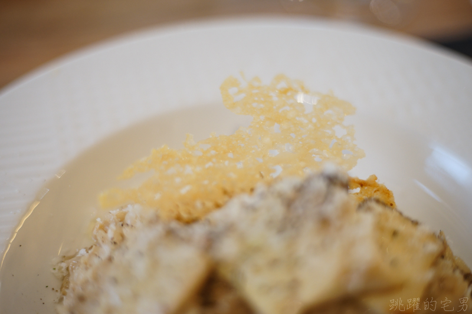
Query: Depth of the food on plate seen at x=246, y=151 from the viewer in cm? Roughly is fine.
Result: 12
